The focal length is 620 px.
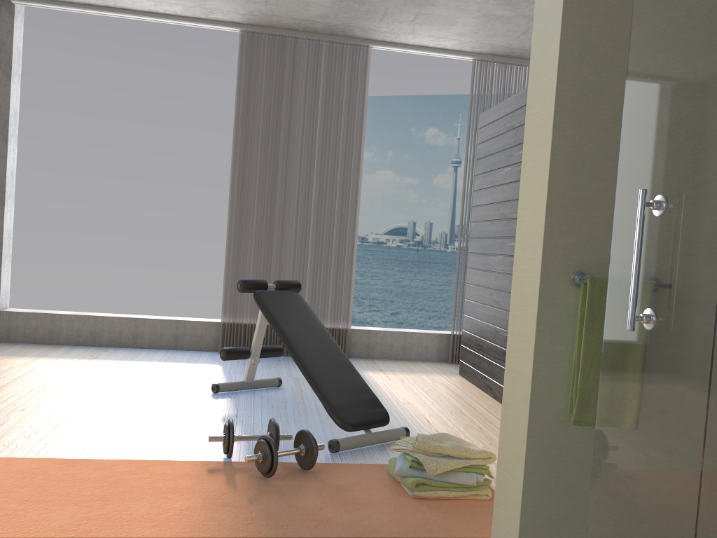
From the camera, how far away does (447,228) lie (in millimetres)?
34823

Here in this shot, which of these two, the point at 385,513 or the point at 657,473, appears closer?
the point at 657,473

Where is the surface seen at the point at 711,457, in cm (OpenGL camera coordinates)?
(63, -34, -112)

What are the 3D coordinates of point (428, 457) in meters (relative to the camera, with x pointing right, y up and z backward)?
(0.29, -0.77, -2.55)

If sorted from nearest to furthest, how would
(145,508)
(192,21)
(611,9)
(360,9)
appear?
(611,9) → (145,508) → (360,9) → (192,21)

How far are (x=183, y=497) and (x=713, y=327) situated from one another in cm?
195

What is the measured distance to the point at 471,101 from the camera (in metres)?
5.53

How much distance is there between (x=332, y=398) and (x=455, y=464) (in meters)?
0.87

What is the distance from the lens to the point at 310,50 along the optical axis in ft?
17.3

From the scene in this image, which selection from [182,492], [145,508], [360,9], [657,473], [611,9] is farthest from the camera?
[360,9]

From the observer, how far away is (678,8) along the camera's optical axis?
50.8 inches

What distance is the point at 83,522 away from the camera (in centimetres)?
210

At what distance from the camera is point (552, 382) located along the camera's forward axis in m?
1.81

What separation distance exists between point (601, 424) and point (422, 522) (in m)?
1.05

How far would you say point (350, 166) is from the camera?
5.40 meters

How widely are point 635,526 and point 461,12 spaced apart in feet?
13.3

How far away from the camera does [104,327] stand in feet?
17.1

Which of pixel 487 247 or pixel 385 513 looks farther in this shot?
pixel 487 247

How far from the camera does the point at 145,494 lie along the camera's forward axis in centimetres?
236

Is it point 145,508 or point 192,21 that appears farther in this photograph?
point 192,21

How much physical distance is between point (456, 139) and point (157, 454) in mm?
33409

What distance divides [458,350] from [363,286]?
3107 cm

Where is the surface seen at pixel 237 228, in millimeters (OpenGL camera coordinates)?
(-1031, 342, -5272)
